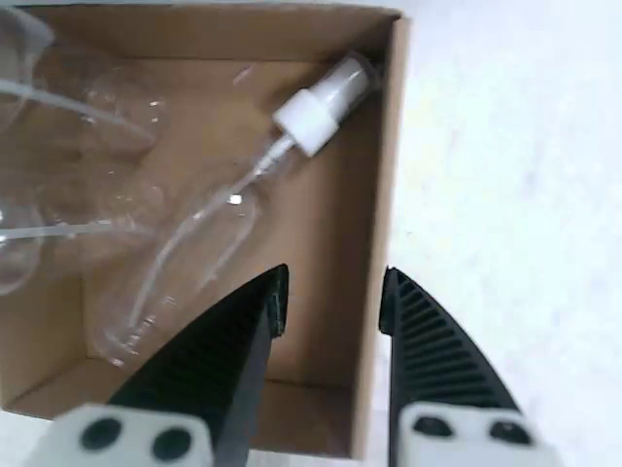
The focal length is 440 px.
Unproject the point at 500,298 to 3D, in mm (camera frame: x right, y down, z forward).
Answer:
(80, 29, 198)

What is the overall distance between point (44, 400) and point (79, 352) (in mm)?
35

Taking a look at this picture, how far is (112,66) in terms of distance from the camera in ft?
0.722

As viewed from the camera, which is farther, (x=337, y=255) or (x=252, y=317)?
(x=337, y=255)

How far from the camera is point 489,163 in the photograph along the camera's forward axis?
0.633 ft

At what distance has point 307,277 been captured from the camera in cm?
21.7

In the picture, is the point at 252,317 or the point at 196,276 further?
the point at 196,276

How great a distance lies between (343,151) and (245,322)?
118mm

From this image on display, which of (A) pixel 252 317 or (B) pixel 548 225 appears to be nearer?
(A) pixel 252 317

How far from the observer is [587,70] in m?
0.185

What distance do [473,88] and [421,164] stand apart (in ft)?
0.128

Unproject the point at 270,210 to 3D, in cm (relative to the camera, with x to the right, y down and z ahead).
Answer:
(-2.5, -1.1, 21.6)

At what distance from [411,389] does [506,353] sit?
0.132m

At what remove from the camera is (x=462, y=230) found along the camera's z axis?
197 millimetres

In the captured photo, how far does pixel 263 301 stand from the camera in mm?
121

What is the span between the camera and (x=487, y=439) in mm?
75

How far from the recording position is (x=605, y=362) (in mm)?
196

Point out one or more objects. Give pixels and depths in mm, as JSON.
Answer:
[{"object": "bottles", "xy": [186, 252], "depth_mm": 223}]
